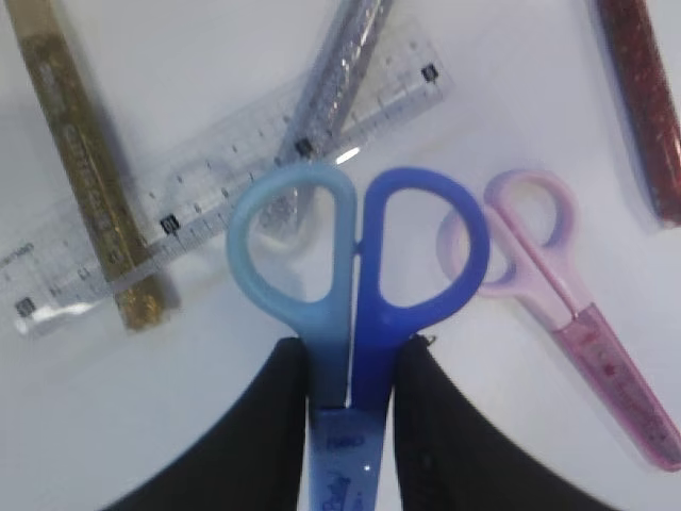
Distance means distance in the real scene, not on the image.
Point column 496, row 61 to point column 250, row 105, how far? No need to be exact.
About 0.09 m, straight-line.
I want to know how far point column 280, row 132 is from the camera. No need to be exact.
About 0.18 m from the camera.
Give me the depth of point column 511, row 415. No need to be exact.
Depth: 0.19 m.
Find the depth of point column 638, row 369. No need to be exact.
0.20 m or so.
